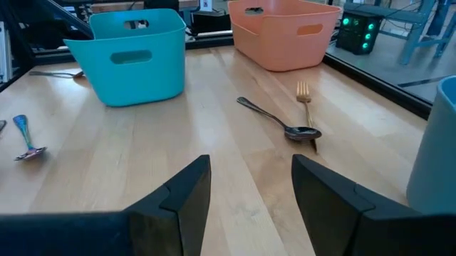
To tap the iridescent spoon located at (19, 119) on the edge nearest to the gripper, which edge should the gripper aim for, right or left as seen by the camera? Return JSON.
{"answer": "right"}
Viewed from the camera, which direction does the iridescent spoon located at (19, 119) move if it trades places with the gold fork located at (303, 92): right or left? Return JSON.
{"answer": "right"}
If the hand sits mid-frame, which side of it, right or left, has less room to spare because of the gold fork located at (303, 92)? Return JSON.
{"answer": "right"}
